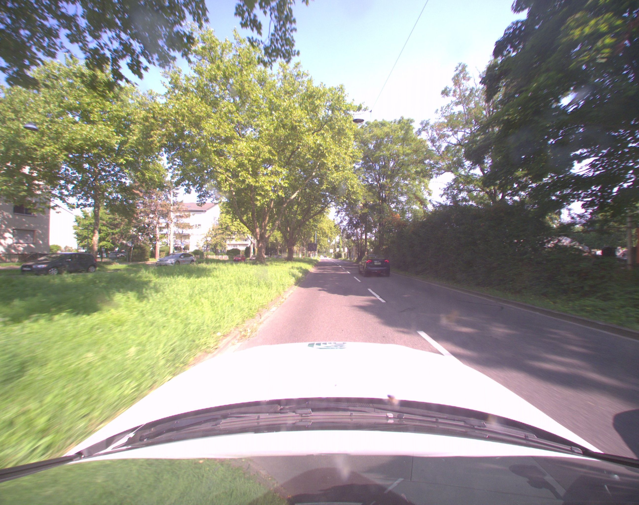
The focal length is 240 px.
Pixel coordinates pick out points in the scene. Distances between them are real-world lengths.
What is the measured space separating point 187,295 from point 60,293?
3.17 metres

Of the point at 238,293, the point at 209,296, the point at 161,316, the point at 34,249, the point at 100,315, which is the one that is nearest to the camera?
the point at 161,316

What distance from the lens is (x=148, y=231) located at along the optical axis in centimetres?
4125

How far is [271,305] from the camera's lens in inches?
284

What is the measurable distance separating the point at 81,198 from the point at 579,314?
1380 inches

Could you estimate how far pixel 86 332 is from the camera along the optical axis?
3428 mm

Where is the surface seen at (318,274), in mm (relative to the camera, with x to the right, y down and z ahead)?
(-405, 1847, 18971)

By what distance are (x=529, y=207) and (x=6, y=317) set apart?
488 inches

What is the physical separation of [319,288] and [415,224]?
27.0 ft

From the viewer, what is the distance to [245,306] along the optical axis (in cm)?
576

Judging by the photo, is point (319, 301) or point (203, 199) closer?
point (319, 301)

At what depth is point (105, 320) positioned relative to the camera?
386 cm

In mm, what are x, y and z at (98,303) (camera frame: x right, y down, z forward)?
(-4635, 1062, 4926)

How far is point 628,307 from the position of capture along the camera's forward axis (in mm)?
4961

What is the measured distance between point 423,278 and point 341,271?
29.5 ft

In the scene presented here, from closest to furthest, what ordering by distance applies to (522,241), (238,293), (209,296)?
(209,296) < (238,293) < (522,241)

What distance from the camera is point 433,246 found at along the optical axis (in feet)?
42.4

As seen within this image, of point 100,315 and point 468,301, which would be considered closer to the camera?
point 100,315

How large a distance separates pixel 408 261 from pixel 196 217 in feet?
196

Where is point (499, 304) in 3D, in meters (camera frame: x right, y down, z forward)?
(5.42, 1.64, 7.39)

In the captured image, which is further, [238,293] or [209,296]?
[238,293]

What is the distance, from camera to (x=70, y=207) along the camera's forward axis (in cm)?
1856

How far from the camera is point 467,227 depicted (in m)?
9.49
